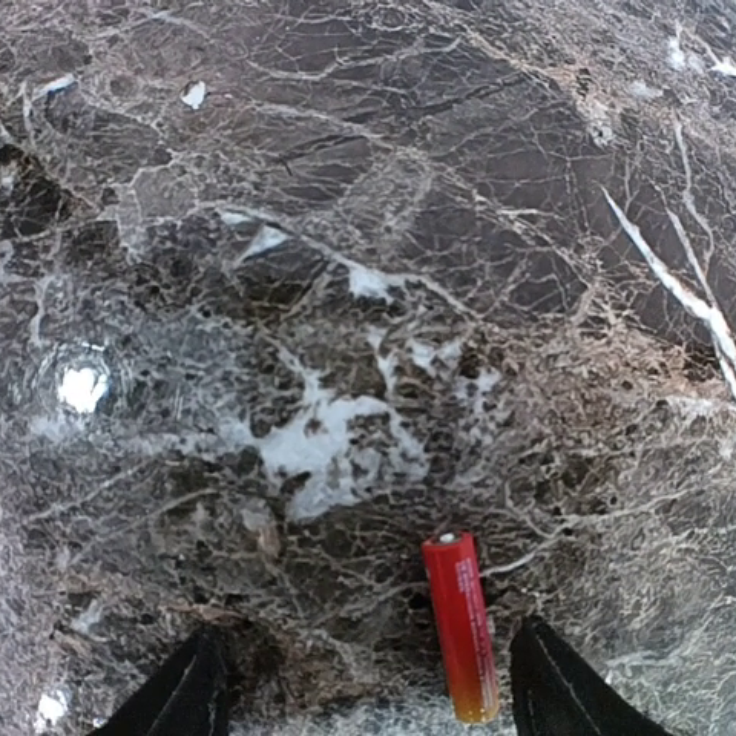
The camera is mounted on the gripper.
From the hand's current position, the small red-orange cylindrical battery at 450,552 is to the right.
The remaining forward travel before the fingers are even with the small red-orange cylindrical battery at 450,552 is 1.2 centimetres.
